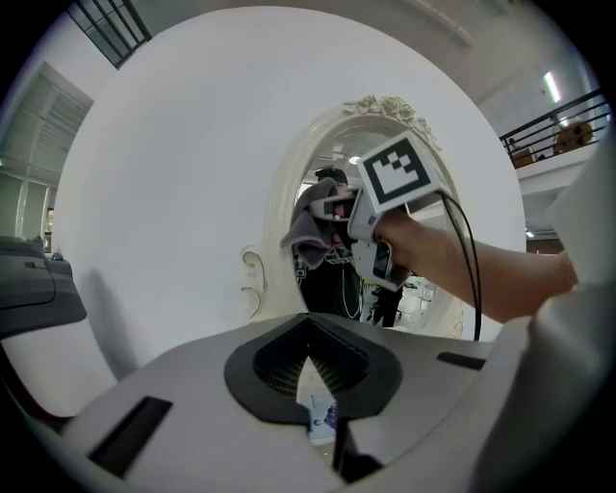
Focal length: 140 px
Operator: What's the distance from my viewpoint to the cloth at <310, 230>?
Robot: Roughly 22.4 centimeters from the viewpoint.
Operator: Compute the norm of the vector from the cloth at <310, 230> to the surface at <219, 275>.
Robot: About 17.7 centimeters, straight-line.
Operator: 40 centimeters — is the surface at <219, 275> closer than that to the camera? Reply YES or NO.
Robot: YES
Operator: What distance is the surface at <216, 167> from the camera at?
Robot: Close to 23.7 centimeters.
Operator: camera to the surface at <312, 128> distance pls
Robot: Looks like 24.4 centimeters.
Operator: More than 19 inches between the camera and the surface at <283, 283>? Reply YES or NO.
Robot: NO
